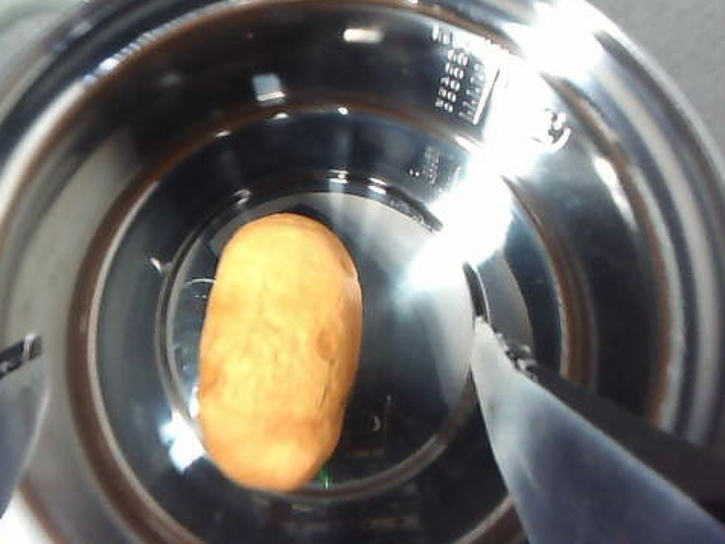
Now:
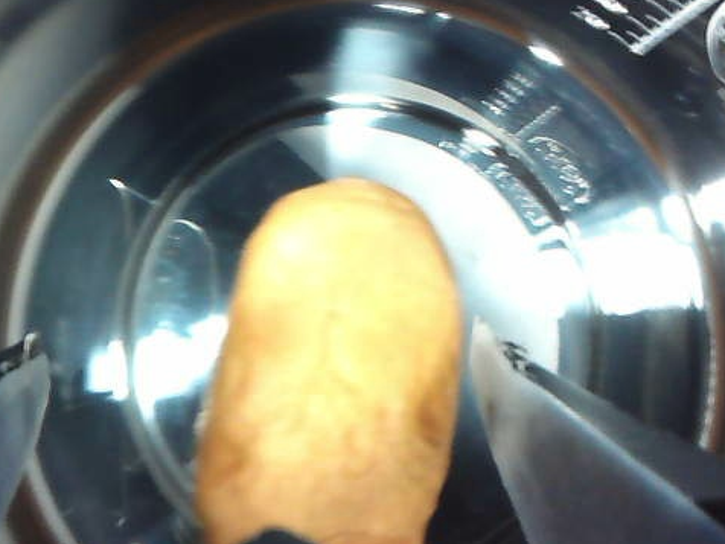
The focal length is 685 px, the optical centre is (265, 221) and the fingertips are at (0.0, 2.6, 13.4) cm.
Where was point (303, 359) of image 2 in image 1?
[248, 315]
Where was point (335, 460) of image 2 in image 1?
[268, 370]
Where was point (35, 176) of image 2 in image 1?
[103, 237]
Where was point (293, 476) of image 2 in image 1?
[244, 381]
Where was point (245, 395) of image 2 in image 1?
[217, 338]
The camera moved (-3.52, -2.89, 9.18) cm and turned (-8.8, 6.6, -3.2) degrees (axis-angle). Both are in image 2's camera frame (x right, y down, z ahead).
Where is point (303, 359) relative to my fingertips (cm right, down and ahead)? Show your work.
Same point in image 1: (248, 315)
Lens distortion: small
Without the rotation = (248, 315) rotated by (8.8, -6.6, 3.2) degrees = (167, 206)
Parallax in y = 206 - 359 = -153 px
Pixels from centre = 206 - 221 = -15 px
Depth = (focal length * move down - pixels from centre * move ahead) / parallax = (685 * (-2.89) - (-15) * 9.18) / (-153) = (-1979.65 - (-137.7)) / (-153) = -1841.95 / (-153) = 12.0 cm
Right of the camera = (x - centre x) * depth / focal length = (303 - 265) * 12.0 / 685 = 0.7 cm
Down from the camera = (y - centre y) * depth / focal length = (359 - 221) * 12.0 / 685 = 2.4 cm
Offset = (right, down, depth) - fingertips = (0.7, 2.4, 12.0) - (0.0, 2.6, 13.4) = (0.7, -0.2, -1.4) cm
Is that point where the fingertips would close? yes
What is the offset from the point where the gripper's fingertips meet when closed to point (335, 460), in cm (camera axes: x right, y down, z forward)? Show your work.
Same point in image 1: (268, 370)
Lens distortion: small
Without the rotation = (268, 370) rotated by (8.8, -6.6, 3.2) degrees = (184, 261)
Parallax in y = 261 - 460 = -199 px
Pixels from centre = 261 - 221 = 40 px
Depth = (focal length * move down - pixels from centre * move ahead) / parallax = (685 * (-2.89) - 40 * 9.18) / (-199) = (-1979.65 - 367.2) / (-199) = -2346.85 / (-199) = 11.8 cm
Right of the camera = (x - centre x) * depth / focal length = (335 - 265) * 11.8 / 685 = 1.2 cm
Down from the camera = (y - centre y) * depth / focal length = (460 - 221) * 11.8 / 685 = 4.1 cm
Offset = (right, down, depth) - fingertips = (1.2, 4.1, 11.8) - (0.0, 2.6, 13.4) = (1.2, 1.5, -1.6) cm
Is that point where the fingertips would close? yes
